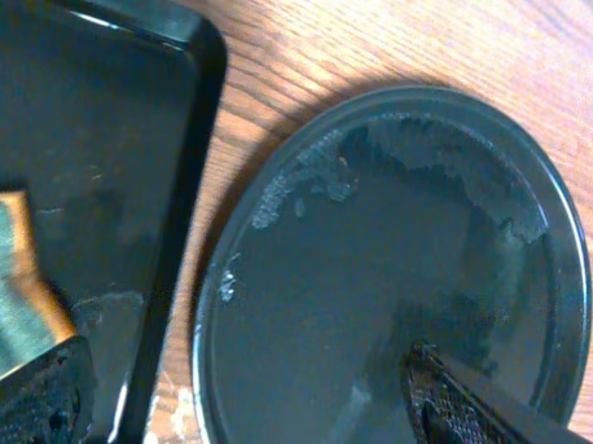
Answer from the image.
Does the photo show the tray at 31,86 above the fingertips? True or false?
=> True.
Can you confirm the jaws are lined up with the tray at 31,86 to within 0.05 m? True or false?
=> False.
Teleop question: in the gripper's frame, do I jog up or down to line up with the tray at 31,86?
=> Up.
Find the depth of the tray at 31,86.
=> 0.234 m.
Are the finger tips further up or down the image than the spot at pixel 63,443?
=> Up.
